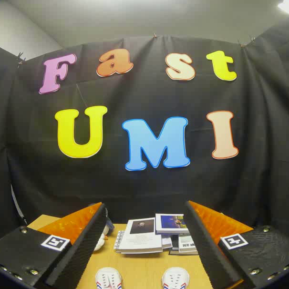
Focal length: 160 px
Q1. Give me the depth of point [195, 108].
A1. About 0.825 meters.

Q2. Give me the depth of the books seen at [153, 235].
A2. About 0.530 meters.

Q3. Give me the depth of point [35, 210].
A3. About 0.845 meters.

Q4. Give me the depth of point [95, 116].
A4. About 0.853 meters.

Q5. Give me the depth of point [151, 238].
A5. About 0.507 meters.

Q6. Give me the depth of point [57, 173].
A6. About 0.854 meters.

